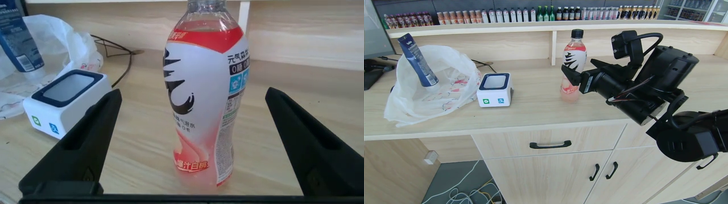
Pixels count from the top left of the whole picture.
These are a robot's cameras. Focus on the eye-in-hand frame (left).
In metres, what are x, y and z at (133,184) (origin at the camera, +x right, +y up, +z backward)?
(-0.058, -0.099, -0.226)

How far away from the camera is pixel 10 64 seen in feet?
1.537

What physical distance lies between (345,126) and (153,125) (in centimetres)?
29.1

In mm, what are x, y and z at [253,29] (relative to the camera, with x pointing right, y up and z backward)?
(166, 168, -432)

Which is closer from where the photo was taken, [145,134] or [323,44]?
[145,134]

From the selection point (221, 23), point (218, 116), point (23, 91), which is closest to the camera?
point (221, 23)

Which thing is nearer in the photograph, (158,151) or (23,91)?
(158,151)

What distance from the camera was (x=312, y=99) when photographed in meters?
0.334

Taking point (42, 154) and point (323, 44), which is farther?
point (323, 44)

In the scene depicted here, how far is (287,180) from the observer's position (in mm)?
216

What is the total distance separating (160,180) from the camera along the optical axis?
0.747ft

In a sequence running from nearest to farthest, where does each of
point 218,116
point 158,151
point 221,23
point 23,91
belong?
point 221,23 < point 218,116 < point 158,151 < point 23,91

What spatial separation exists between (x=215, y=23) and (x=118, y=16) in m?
0.566

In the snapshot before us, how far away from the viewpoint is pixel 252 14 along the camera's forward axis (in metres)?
0.414

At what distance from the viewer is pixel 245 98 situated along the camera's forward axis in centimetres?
35.1

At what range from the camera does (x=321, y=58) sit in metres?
0.414

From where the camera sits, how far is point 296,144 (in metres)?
0.090

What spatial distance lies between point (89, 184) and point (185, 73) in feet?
0.270

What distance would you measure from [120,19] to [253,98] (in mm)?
481

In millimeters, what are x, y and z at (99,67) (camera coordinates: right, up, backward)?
(-213, 91, -484)

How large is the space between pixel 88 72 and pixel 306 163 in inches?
13.72

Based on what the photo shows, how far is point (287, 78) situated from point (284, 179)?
0.252m

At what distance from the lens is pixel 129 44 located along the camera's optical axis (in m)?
0.635
